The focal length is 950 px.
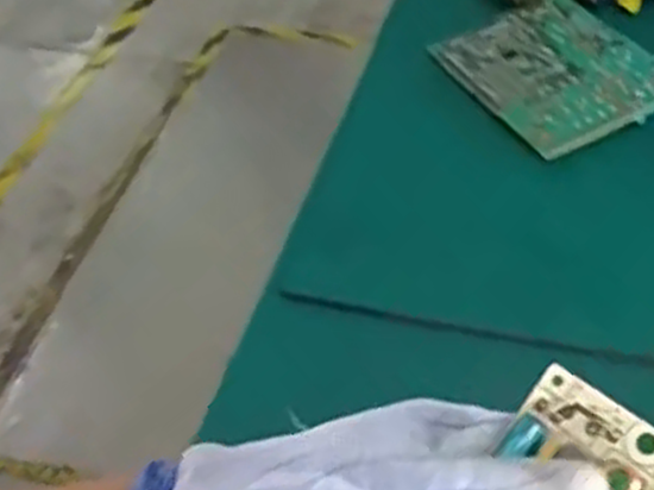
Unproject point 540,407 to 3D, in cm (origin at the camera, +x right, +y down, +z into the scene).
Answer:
(6.1, 4.7, 27.5)

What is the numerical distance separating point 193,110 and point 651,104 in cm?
147.9

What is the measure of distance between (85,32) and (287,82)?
70.8 cm

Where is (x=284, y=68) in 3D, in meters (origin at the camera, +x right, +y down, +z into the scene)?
(-0.089, -0.373, 2.004)

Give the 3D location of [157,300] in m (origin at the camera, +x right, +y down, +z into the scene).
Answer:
(-0.291, 0.095, 1.629)

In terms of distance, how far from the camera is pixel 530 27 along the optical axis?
0.621 meters

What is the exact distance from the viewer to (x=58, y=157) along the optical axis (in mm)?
1778

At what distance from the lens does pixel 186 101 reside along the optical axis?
6.374 ft

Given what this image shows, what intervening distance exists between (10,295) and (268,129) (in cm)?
63.8

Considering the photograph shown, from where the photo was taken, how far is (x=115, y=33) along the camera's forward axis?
7.136ft

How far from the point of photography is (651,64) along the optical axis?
57.2cm

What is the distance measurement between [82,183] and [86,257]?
179 millimetres

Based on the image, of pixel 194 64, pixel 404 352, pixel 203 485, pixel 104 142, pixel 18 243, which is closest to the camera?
pixel 203 485

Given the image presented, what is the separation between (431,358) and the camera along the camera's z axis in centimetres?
46.3

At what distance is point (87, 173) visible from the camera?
70.04 inches

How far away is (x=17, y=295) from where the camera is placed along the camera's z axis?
59.14 inches

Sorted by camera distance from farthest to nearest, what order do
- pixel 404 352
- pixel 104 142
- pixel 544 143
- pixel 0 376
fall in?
1. pixel 104 142
2. pixel 0 376
3. pixel 544 143
4. pixel 404 352

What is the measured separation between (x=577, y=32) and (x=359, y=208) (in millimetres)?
202

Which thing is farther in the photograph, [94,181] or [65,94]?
[65,94]

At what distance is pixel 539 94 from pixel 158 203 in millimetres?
1271

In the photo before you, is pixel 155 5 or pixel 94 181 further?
pixel 155 5

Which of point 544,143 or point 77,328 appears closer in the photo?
point 544,143

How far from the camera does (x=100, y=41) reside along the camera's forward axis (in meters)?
2.179
